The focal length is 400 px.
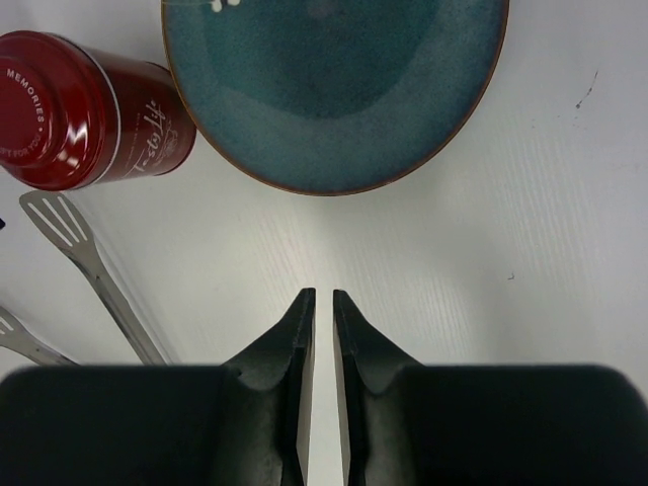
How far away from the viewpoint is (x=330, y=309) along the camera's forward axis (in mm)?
323

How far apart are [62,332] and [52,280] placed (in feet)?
0.177

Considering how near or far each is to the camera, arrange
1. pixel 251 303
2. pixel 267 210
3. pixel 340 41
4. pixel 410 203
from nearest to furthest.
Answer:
1. pixel 340 41
2. pixel 410 203
3. pixel 267 210
4. pixel 251 303

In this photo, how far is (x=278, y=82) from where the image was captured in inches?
10.80

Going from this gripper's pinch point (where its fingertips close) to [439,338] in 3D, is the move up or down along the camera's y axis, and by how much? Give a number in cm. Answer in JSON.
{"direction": "down", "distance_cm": 5.2}

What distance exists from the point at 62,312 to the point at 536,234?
42.3cm

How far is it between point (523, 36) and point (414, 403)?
280 mm

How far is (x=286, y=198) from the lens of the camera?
1.003 ft

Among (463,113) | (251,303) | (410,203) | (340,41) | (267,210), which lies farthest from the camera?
(251,303)

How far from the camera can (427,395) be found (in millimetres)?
34

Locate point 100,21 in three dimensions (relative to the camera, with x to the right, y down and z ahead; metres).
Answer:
(-0.173, -0.171, 0.298)

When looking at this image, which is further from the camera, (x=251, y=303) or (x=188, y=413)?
(x=251, y=303)

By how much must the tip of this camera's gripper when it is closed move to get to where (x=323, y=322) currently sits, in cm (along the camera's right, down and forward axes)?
(-0.2, 4.3, 17.8)

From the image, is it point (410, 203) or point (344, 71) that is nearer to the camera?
point (344, 71)

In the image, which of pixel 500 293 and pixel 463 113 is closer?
pixel 463 113

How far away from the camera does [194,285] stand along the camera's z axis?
34.2 cm

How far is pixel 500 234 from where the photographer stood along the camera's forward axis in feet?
0.922

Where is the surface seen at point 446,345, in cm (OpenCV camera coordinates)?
(9.3, 7.8, 31.2)

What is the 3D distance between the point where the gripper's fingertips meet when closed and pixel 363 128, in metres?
0.157

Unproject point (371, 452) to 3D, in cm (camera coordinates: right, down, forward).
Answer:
(0.7, 3.1, 6.0)

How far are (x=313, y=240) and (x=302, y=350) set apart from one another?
0.215 meters

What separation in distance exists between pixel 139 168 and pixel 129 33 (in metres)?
0.119

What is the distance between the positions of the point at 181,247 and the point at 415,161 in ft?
0.673

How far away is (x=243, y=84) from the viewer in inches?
10.84

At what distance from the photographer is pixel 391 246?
0.981ft

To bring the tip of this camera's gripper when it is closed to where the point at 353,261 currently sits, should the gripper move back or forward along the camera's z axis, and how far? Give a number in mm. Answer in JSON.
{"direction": "forward", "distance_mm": 159}

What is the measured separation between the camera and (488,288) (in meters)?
0.293
